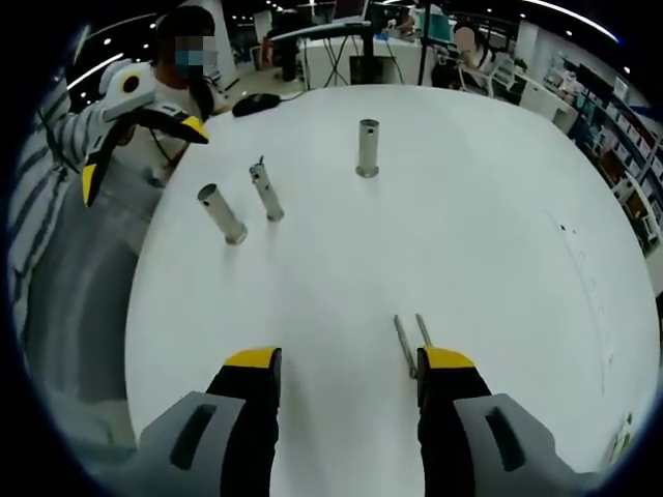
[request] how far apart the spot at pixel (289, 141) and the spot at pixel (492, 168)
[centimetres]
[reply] 30.2 cm.
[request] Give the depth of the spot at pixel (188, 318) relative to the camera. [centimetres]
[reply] 16.3 cm.
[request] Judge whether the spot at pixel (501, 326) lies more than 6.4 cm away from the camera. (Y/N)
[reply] Y.
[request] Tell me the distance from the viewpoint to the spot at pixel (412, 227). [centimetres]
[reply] 19.9 cm.
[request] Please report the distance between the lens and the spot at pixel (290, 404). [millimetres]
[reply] 129 mm.
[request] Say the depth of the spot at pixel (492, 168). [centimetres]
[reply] 24.7 cm.
